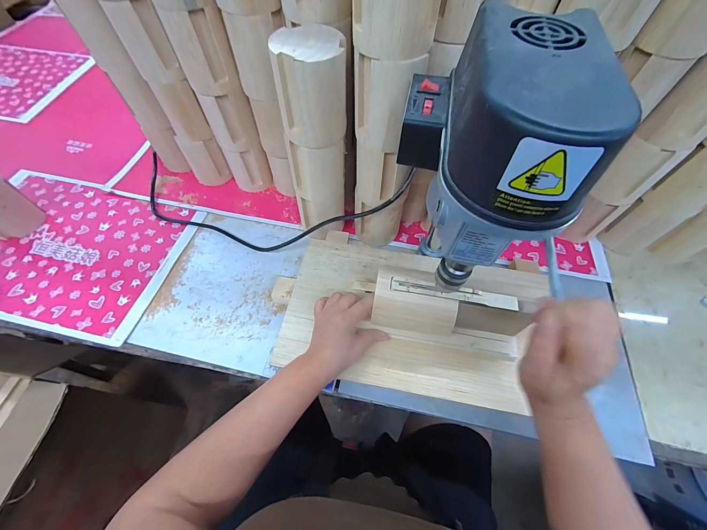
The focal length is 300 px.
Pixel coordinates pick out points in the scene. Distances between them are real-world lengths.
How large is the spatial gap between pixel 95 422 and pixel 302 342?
0.63m

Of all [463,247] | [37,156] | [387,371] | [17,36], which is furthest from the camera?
[17,36]

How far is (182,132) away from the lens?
0.51 meters

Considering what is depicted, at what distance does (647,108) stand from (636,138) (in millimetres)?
42

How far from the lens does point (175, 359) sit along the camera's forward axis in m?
0.47

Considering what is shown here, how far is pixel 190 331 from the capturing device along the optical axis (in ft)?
1.47

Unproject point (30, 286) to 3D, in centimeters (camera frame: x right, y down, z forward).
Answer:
(-51.6, 3.5, 47.8)

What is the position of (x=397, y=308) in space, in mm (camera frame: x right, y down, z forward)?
(53, 52, 360)

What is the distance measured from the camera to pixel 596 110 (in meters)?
0.15

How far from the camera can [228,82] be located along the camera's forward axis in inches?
16.75

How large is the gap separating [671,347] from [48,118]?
1.40 m

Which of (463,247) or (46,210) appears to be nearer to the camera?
(463,247)

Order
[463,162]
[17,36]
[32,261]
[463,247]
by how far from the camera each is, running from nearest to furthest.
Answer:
[463,162] < [463,247] < [32,261] < [17,36]

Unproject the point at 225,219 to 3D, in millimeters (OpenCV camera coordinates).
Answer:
(-240, -85, 563)

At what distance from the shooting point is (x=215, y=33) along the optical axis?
0.38 m

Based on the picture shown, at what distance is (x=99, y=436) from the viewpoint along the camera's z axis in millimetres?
674

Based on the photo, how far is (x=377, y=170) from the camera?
0.39 metres

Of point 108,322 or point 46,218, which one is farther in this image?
point 46,218

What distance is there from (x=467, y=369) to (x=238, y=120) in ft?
1.63

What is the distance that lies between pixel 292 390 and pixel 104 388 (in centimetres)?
109.7

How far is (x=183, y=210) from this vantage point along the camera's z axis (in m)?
0.57

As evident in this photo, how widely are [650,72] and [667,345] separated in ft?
1.24

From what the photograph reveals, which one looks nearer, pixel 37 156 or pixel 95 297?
pixel 95 297
